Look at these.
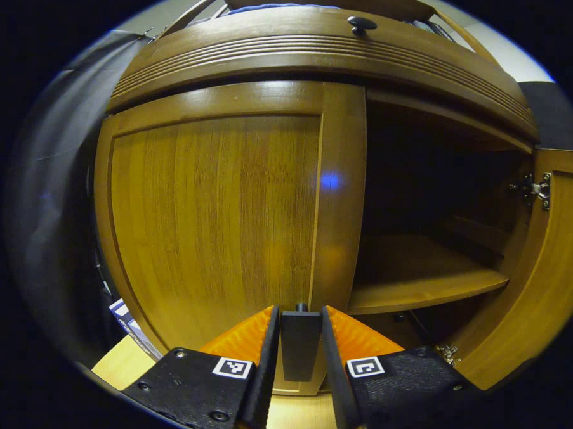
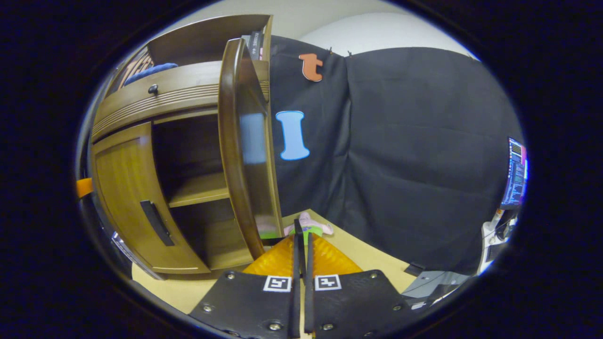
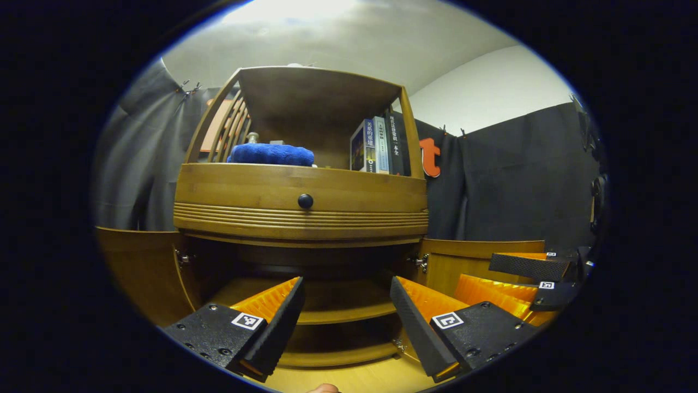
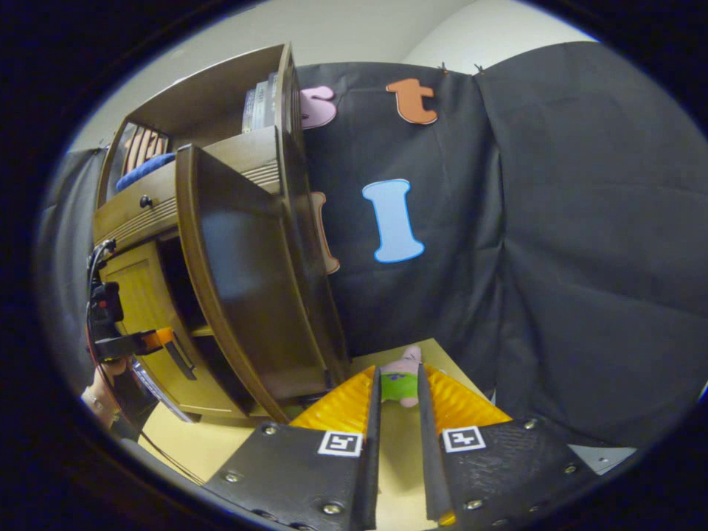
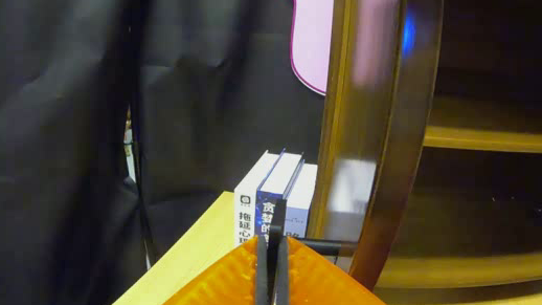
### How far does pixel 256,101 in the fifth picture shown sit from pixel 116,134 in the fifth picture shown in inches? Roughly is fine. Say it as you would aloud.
Three inches

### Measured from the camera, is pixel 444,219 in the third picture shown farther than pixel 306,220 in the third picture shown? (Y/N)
Y

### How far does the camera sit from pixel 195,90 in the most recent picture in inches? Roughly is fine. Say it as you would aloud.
Eight inches

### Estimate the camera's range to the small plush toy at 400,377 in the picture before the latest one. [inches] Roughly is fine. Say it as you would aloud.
Nineteen inches

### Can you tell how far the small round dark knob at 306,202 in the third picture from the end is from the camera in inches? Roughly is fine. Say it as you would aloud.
Ten inches

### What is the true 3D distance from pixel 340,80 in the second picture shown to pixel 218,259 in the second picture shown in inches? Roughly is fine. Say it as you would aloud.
Fifty-two inches

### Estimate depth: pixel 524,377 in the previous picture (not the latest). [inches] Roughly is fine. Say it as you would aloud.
Twenty-nine inches

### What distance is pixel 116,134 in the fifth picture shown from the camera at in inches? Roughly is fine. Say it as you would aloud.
Seven inches

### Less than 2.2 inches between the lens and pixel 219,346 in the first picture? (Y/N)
N

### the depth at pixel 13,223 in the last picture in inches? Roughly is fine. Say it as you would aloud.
Five inches

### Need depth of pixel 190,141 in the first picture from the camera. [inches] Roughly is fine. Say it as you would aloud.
Five inches

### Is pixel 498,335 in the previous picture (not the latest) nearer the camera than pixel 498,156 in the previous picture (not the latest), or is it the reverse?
Pixel 498,156 in the previous picture (not the latest)

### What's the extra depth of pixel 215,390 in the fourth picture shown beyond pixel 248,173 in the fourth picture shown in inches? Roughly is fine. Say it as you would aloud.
Three inches

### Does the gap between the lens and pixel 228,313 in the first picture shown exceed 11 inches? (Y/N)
N

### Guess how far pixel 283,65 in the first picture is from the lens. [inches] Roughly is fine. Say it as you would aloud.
Four inches

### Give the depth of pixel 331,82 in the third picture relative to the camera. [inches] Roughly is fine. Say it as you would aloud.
Sixteen inches

